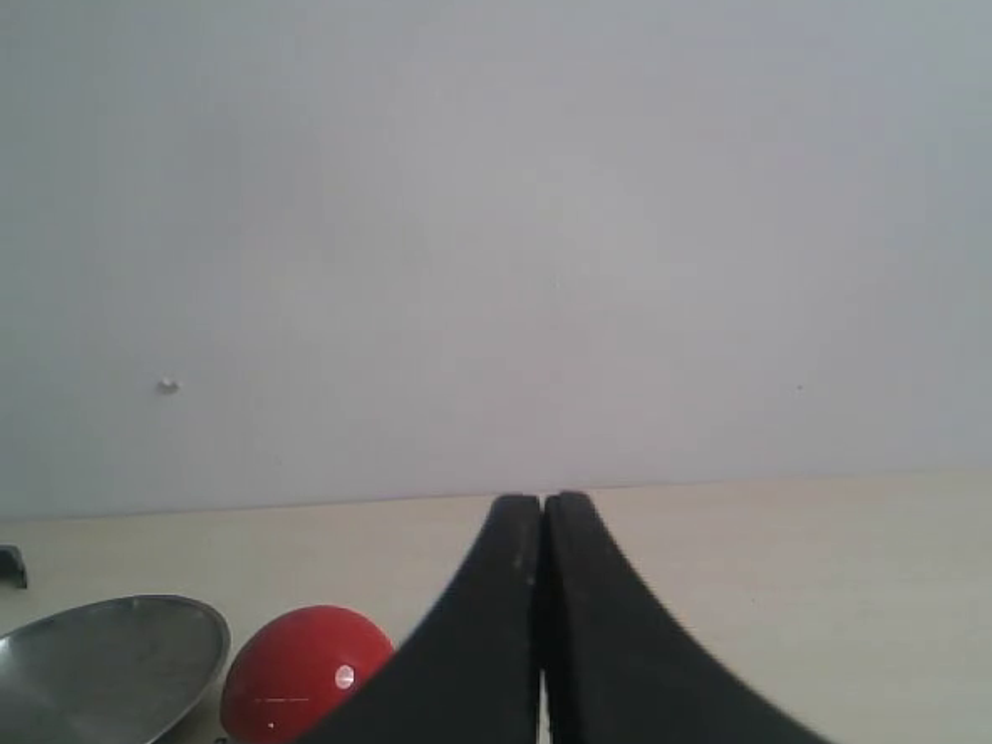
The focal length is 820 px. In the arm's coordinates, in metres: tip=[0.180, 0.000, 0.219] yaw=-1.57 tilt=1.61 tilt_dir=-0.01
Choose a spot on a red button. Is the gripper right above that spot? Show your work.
Red button: pixel (304, 674)
Spot straight below the gripper: below the picture
Offset right in the picture ≈ -0.137 m
Offset up in the picture ≈ 0.237 m
Picture right, in the arm's axes = (cos(yaw), sin(yaw)) = (cos(-1.57), sin(-1.57)) = (0.001, -1.000)
Picture up, in the arm's axes = (-sin(yaw), cos(yaw)) = (1.000, 0.001)
Move = offset right × picture right + offset up × picture up = -0.137 × (0.001, -1.000) + 0.237 × (1.000, 0.001) = (0.237, 0.137) m
Target = tip + move = (0.180, 0.000) + (0.237, 0.137) = (0.417, 0.137) m
Distance to move = √(0.237² + 0.137²) = 0.274 m
Lined up (within 0.02 m)? 0.274 ≥ 0.02, so no
